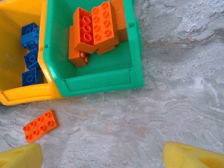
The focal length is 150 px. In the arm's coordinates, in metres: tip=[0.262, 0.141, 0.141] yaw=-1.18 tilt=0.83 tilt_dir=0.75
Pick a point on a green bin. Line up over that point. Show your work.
Green bin: at (100, 81)
Where the gripper would land: (135, 145)
Gap right in the image: about -0.032 m
Gap up in the image: about 0.082 m
Image right, in the arm's axes = (cos(yaw), sin(yaw)) = (cos(-1.18), sin(-1.18)) = (0.381, -0.925)
Image up, in the arm's axes = (-sin(yaw), cos(yaw)) = (0.925, 0.381)
Move = gap right * image right + gap up * image up = -0.032 * (0.381, -0.925) + 0.082 * (0.925, 0.381) = (0.064, 0.061) m
New position = tip + move = (0.262, 0.141) + (0.064, 0.061) = (0.326, 0.202) m
Distance to move = sqrt(0.064^2 + 0.061^2) = 0.088 m
Lined up to begin with (within 0.02 m)? 0.088 >= 0.02, so no
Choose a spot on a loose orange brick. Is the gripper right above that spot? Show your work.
Loose orange brick: at (41, 125)
Where the gripper would land: (135, 145)
Gap right in the image: about -0.151 m
Gap up in the image: about 0.033 m
Image right, in the arm's axes = (cos(yaw), sin(yaw)) = (cos(-1.18), sin(-1.18)) = (0.381, -0.925)
Image up, in the arm's axes = (-sin(yaw), cos(yaw)) = (0.925, 0.381)
Move = gap right * image right + gap up * image up = -0.151 * (0.381, -0.925) + 0.033 * (0.925, 0.381) = (-0.027, 0.152) m
New position = tip + move = (0.262, 0.141) + (-0.027, 0.152) = (0.235, 0.293) m
Distance to move = sqrt((-0.027)^2 + 0.152^2) = 0.154 m
Lined up (within 0.02 m)? 0.154 >= 0.02, so no
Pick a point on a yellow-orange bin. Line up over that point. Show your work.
Yellow-orange bin: at (19, 95)
Where the gripper would land: (135, 145)
Gap right in the image: about -0.174 m
Gap up in the image: about 0.081 m
Image right, in the arm's axes = (cos(yaw), sin(yaw)) = (cos(-1.18), sin(-1.18)) = (0.381, -0.925)
Image up, in the arm's axes = (-sin(yaw), cos(yaw)) = (0.925, 0.381)
Move = gap right * image right + gap up * image up = -0.174 * (0.381, -0.925) + 0.081 * (0.925, 0.381) = (0.009, 0.192) m
New position = tip + move = (0.262, 0.141) + (0.009, 0.192) = (0.271, 0.333) m
Distance to move = sqrt(0.009^2 + 0.192^2) = 0.192 m
Lined up to begin with (within 0.02 m)? 0.192 >= 0.02, so no
